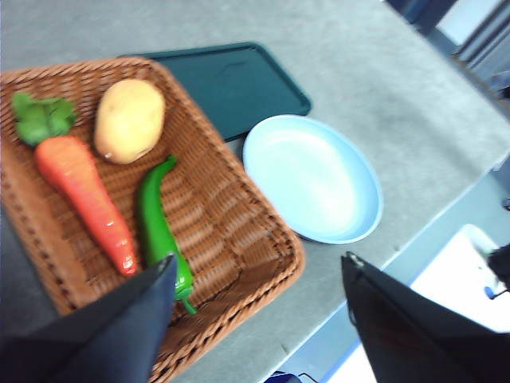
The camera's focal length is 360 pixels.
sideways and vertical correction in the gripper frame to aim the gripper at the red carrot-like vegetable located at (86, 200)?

You'd move 5.7 inches left and 1.6 inches down.

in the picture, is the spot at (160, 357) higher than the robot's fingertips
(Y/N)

N.

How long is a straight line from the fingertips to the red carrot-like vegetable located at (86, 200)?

Distance is 8.7 inches.

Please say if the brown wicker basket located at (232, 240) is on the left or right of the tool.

I'm going with left.

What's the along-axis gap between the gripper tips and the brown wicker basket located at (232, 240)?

Around 8.2 inches forward.

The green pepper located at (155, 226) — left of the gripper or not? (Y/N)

Y

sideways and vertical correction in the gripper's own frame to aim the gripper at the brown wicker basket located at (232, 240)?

It's 1.1 inches left and 4.0 inches down.

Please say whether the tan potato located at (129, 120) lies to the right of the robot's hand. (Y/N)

N

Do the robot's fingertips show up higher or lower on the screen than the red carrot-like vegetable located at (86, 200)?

The robot's fingertips are lower in the image.

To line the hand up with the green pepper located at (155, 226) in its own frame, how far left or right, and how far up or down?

Move 3.6 inches left and 2.6 inches down.

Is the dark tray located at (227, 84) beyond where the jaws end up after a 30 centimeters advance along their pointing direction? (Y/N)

Y

